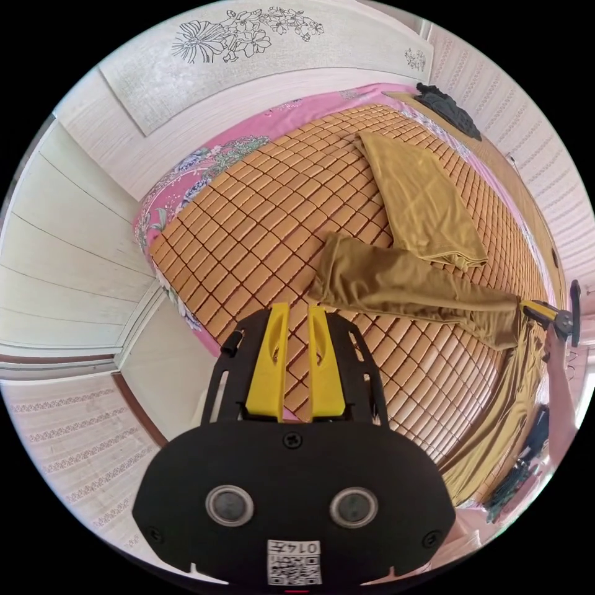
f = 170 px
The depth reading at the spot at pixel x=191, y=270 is 24cm.
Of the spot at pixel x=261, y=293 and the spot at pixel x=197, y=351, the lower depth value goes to the spot at pixel x=261, y=293.
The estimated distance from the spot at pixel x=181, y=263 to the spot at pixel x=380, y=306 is 31cm.
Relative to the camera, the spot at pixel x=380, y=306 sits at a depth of 23cm.
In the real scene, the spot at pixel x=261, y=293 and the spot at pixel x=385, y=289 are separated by 17cm, point to point.
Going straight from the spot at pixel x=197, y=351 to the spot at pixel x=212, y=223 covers 75cm.
